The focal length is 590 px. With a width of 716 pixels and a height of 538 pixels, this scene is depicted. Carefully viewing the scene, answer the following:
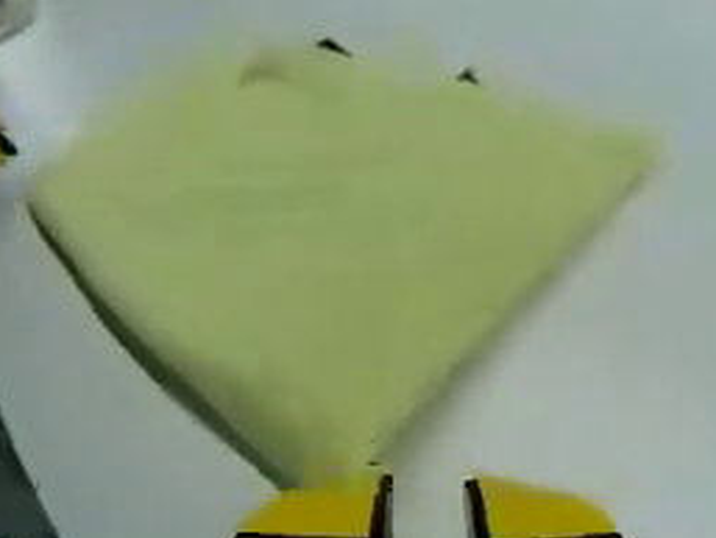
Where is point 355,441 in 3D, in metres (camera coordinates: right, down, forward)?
(-0.002, 0.057, 0.188)

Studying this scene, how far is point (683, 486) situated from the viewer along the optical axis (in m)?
0.144

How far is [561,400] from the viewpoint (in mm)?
178

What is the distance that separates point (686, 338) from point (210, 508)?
172 mm

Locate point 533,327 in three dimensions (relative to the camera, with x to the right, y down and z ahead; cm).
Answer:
(6.1, 2.1, 20.1)

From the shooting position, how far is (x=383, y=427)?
0.188 metres

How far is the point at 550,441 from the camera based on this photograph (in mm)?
170

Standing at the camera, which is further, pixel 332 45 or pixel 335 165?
pixel 332 45

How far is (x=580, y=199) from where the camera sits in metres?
0.232

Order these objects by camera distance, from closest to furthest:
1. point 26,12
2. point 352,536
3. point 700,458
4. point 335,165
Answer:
1. point 352,536
2. point 700,458
3. point 335,165
4. point 26,12

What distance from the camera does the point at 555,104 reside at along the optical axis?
0.288 meters

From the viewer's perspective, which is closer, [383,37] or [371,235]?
[371,235]

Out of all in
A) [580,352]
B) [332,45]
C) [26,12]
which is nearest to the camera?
[580,352]

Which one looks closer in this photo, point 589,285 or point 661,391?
point 661,391

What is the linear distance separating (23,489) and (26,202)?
10.10 inches

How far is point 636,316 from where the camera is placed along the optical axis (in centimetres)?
19.0

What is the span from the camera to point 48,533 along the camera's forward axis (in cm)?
19.9

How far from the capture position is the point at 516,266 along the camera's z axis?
219 millimetres

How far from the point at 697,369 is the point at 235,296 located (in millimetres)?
187

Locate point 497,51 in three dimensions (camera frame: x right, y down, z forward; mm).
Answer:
(87, -138, 349)

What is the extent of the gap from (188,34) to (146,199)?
1.016 ft

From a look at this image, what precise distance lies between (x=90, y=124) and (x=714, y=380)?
49.7cm

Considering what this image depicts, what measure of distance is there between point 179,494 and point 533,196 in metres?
0.185
